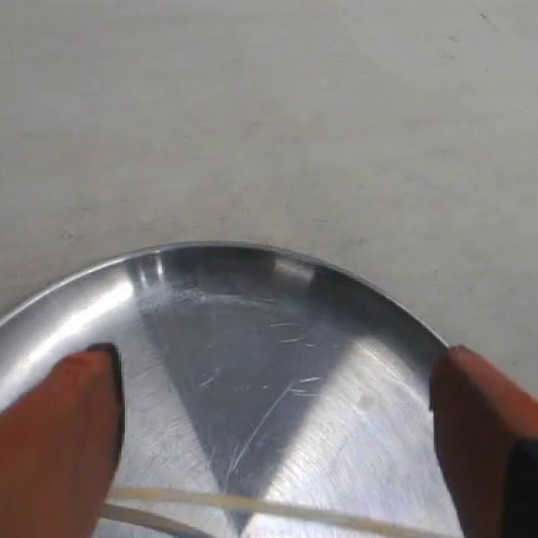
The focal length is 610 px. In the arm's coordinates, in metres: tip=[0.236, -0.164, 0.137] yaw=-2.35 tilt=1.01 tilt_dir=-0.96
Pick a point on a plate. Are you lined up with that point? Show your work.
Plate: at (275, 371)
Where the gripper would land if it went straight down: (187, 518)
Error right in the picture ≈ 0.034 m
Error up in the picture ≈ 0.058 m
Picture right, in the arm's axes = (cos(yaw), sin(yaw)) = (cos(-2.35), sin(-2.35)) = (-0.703, -0.711)
Picture up, in the arm's axes = (-sin(yaw), cos(yaw)) = (0.711, -0.703)
Move = error right × picture right + error up × picture up = 0.034 × (-0.703, -0.711) + 0.058 × (0.711, -0.703) = (0.017, -0.065) m
New position = tip + move = (0.236, -0.164) + (0.017, -0.065) = (0.253, -0.229) m
Length of the move = √(0.017² + (-0.065)²) = 0.067 m
Lined up (within 0.02 m)? 0.067 ≥ 0.02, so no
